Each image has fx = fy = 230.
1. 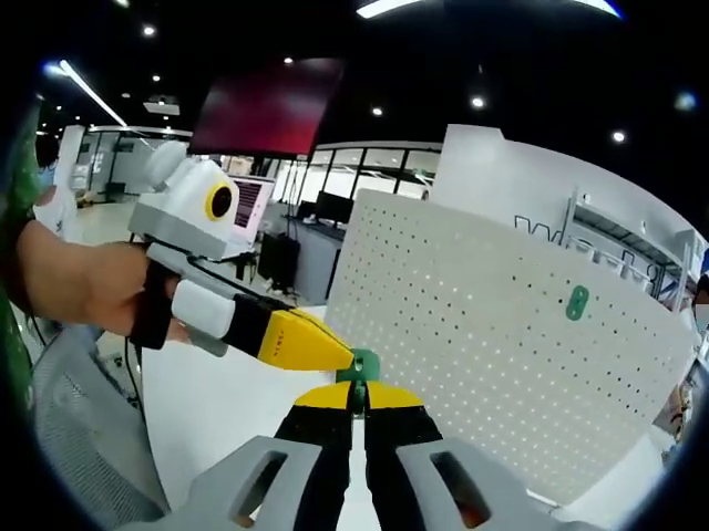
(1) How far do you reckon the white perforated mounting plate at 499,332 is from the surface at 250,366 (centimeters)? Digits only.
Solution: 43.1
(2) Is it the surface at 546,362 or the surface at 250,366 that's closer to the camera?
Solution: surface at 546,362
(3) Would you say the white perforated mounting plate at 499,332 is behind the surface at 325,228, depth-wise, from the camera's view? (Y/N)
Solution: N
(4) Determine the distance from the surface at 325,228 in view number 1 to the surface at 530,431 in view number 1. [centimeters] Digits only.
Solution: 265.7
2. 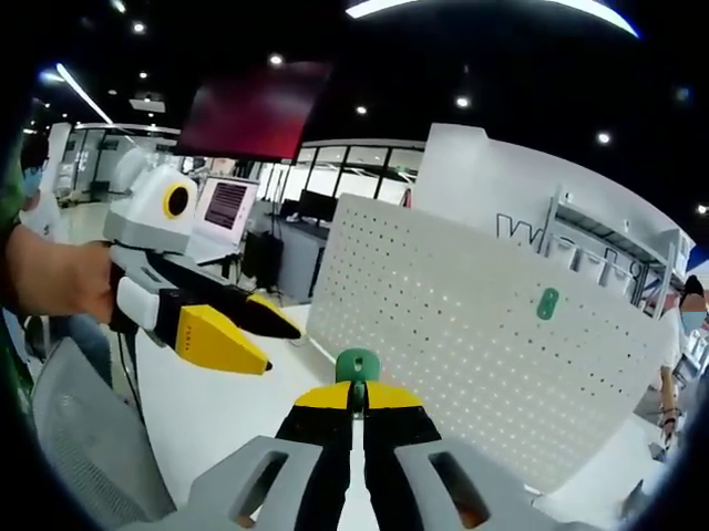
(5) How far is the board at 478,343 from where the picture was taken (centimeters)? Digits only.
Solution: 31.3
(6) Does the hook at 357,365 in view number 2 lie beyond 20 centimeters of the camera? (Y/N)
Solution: N
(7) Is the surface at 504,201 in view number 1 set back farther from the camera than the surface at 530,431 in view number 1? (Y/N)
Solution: Y
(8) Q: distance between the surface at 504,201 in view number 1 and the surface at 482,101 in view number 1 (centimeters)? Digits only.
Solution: 116.4
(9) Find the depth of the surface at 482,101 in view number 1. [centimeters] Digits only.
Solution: 165.6
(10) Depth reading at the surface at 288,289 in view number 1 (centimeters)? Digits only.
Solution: 264.6
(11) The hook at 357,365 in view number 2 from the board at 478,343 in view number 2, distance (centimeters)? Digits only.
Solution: 26.9
